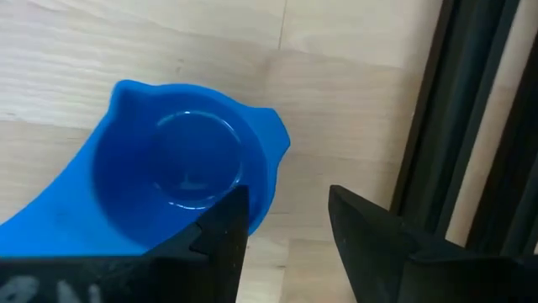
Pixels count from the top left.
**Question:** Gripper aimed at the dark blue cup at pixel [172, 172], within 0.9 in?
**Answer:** nope

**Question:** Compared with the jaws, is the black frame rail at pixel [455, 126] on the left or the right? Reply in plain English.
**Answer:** Right.

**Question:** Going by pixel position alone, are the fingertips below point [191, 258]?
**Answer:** Nope.

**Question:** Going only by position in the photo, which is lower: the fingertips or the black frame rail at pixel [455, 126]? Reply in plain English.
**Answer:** In the photo, the fingertips appear lower than the black frame rail at pixel [455, 126].

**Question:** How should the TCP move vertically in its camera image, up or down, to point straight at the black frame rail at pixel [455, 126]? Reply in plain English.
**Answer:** Direction: up.

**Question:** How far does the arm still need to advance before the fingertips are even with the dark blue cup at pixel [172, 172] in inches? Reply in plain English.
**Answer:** I'd say 0.6 in.

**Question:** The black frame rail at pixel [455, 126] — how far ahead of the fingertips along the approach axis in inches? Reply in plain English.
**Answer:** 1.1 in or so.

